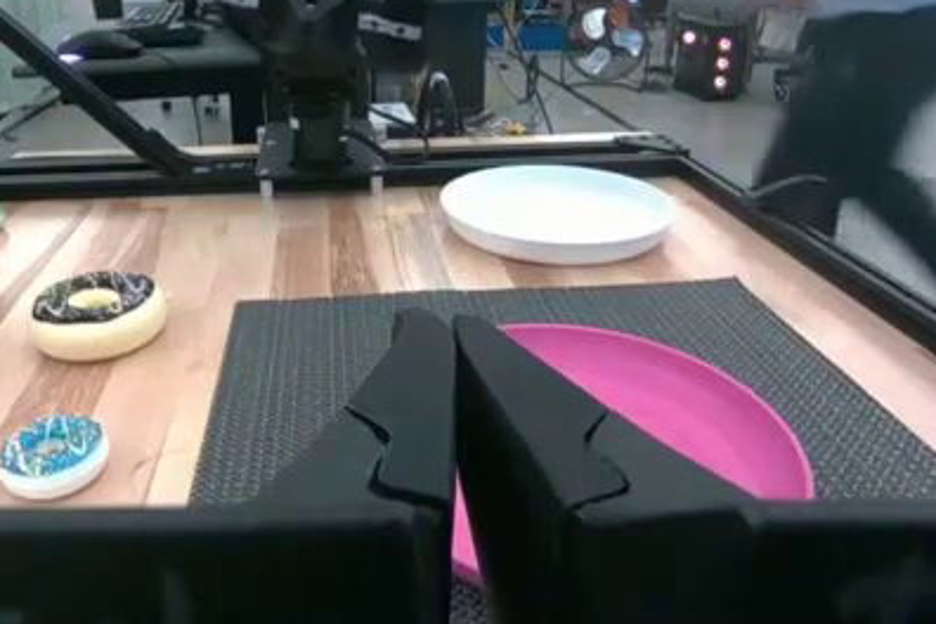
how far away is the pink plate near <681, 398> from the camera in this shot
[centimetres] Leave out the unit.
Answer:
39.1
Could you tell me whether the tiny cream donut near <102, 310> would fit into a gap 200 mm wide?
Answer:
yep
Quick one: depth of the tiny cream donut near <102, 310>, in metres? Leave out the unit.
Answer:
0.463
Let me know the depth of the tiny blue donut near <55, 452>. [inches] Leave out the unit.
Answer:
14.0
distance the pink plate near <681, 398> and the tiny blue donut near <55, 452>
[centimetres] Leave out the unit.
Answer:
30.6
